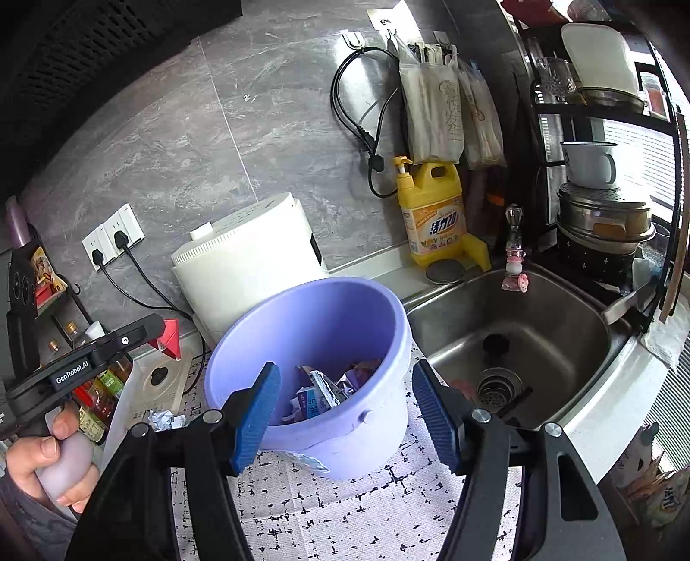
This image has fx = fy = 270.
(1) What's nearer the camera in this picture, the surface at (320, 352) or the surface at (375, 221)? Answer in JSON.
Solution: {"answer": "surface at (320, 352)"}
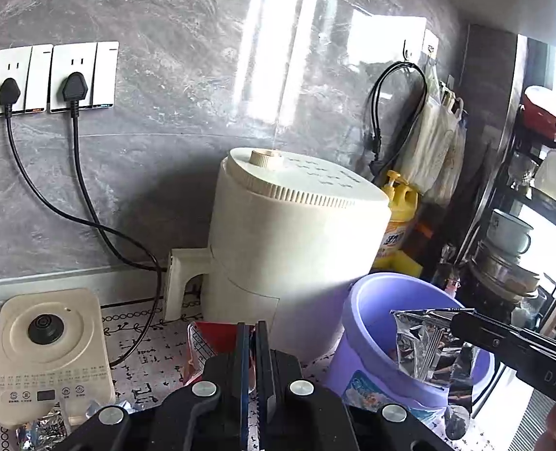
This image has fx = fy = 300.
(2) What's nearer the camera in this picture, the surface at (395, 69) or the surface at (384, 401)? Answer in JSON.
Solution: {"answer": "surface at (384, 401)"}
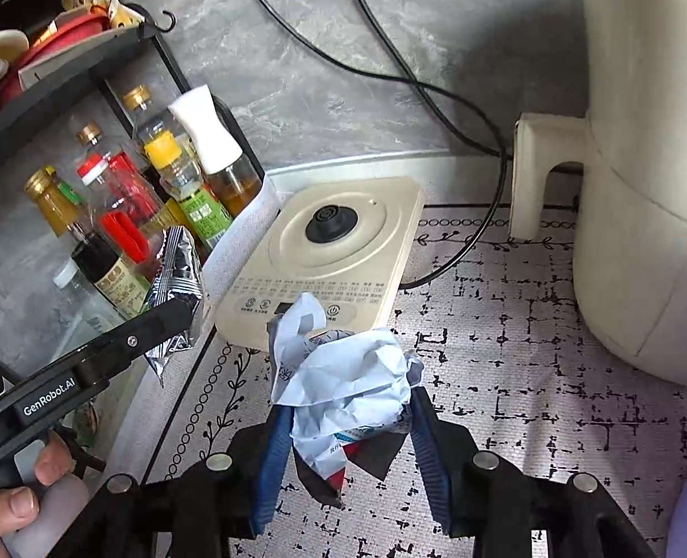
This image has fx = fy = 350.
(3) What's nearer the camera in this picture, the surface at (209, 376) or the surface at (355, 172)? Answer in JSON.
Solution: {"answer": "surface at (209, 376)"}
